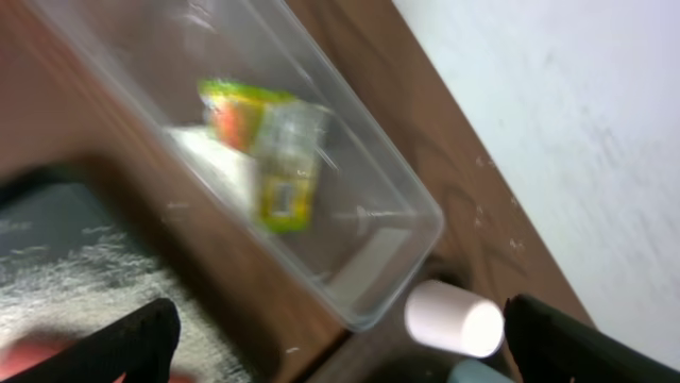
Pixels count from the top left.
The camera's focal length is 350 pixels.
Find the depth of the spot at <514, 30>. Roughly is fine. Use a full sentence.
From where the picture was taken, the spot at <514, 30> is about 37 cm away.

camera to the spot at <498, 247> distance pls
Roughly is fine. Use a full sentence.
The spot at <498, 247> lies at roughly 49 cm from the camera.

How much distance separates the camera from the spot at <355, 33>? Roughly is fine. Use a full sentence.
The spot at <355, 33> is at a depth of 41 cm.

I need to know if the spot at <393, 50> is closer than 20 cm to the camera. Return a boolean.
false

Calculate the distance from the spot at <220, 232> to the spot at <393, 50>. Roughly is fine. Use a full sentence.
Going straight from the spot at <220, 232> to the spot at <393, 50> covers 30 cm.

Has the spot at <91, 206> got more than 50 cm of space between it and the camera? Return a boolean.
false

